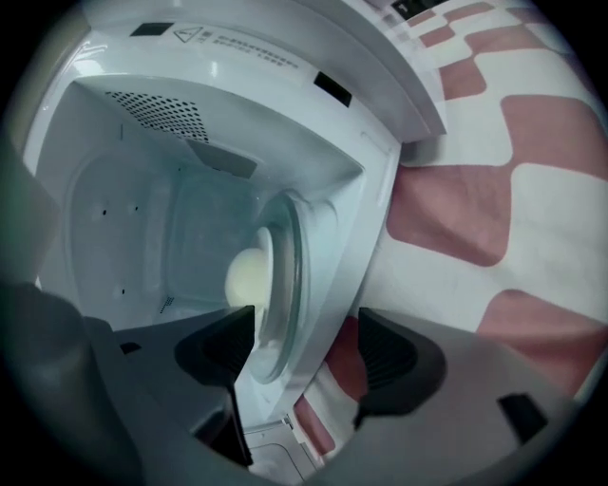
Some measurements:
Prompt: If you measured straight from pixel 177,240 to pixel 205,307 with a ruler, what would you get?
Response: Best guess: 157 millimeters.

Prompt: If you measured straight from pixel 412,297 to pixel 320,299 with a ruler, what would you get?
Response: Best guess: 63 millimeters.

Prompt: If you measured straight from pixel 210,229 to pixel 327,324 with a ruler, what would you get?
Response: Best guess: 279 millimeters.

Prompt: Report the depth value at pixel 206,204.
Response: The camera is 244 millimeters from pixel 206,204.

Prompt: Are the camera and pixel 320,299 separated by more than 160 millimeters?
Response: nope

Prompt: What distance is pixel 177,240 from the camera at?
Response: Looks like 229 millimeters.

